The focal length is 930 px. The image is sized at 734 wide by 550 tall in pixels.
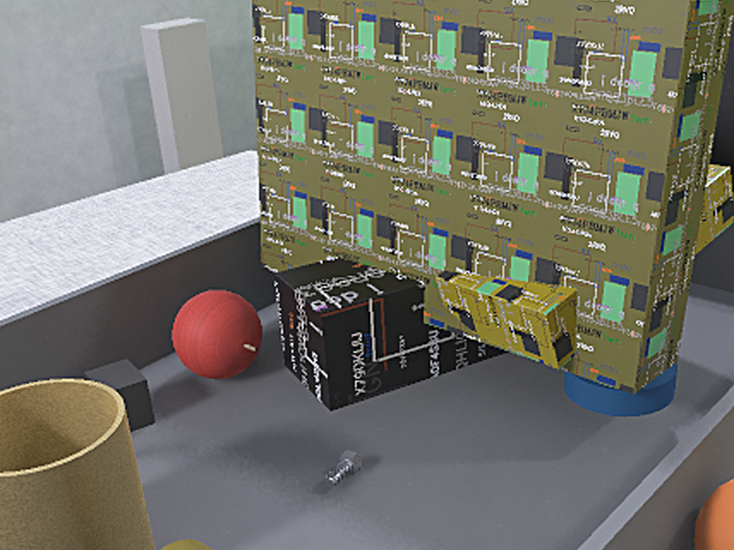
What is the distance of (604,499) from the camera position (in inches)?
19.50

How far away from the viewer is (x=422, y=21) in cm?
54.8

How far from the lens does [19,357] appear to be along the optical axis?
591mm

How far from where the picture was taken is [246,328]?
62.1 centimetres

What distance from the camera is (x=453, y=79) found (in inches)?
21.39

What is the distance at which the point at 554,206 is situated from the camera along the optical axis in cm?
51.9

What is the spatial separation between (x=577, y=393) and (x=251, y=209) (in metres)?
0.489

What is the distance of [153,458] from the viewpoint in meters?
0.560

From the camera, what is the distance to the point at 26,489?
40.0 centimetres

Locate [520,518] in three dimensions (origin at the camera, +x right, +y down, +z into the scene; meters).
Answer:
(0.082, 0.129, 0.485)

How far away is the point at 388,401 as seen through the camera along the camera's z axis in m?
0.603

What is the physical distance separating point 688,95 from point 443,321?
20.8 cm

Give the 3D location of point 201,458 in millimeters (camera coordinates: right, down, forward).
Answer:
(-100, 111, 557)

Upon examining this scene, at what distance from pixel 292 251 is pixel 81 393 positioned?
23.7cm

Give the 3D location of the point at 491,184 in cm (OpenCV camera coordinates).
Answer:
(7.2, -5.3, 54.4)
